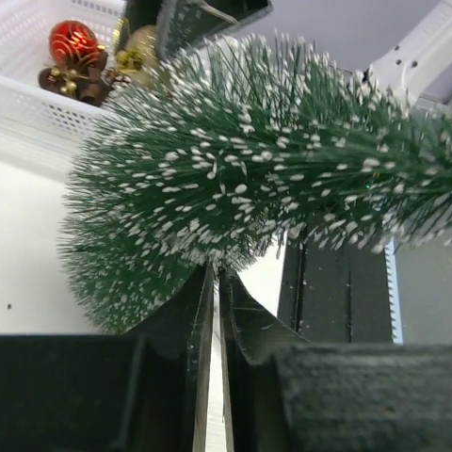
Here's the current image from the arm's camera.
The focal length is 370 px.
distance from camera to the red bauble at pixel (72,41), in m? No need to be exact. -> ~0.56 m
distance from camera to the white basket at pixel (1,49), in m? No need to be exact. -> ~0.53 m
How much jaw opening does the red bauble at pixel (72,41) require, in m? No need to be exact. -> ~0.07 m
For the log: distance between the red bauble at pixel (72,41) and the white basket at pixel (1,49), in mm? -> ~100 mm
